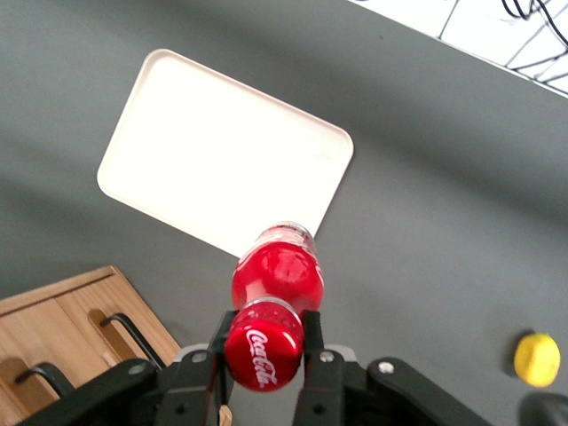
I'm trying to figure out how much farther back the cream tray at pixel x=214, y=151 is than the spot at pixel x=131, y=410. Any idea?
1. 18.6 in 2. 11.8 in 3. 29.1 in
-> 1
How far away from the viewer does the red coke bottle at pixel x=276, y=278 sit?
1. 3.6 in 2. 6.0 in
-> 2
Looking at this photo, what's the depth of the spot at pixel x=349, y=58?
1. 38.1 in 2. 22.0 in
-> 2
